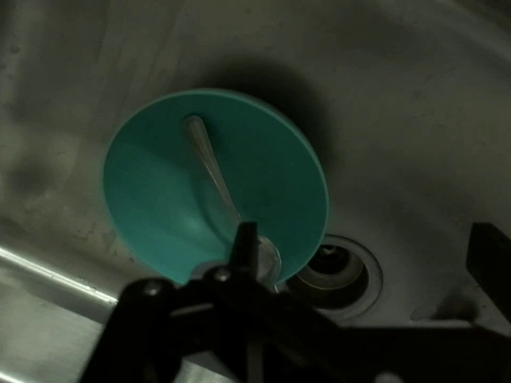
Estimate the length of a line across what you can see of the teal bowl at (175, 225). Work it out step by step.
Real size ≈ 16.8 cm
Edges: (103, 188), (325, 183)
Size in pixels = √((325 - 103)² + (188 - 183)²) = 222 px
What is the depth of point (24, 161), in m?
0.380
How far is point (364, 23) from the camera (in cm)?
28.5
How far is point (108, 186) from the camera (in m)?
0.298
